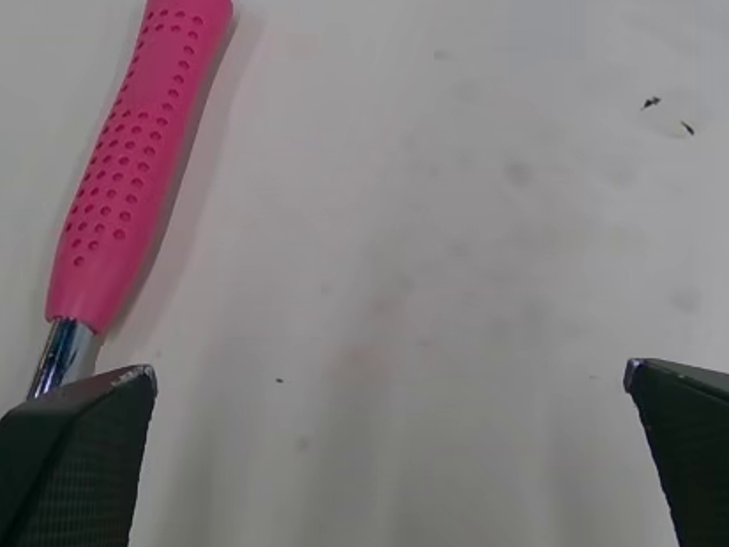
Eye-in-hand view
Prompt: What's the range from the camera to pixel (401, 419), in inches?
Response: approximately 6.4 in

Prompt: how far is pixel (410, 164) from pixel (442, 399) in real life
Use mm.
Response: approximately 66 mm

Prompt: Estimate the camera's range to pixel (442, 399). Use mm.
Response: approximately 164 mm

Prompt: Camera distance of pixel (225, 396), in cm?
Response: approximately 16.5 cm

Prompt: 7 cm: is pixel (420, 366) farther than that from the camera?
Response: yes

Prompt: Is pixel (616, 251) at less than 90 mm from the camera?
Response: no

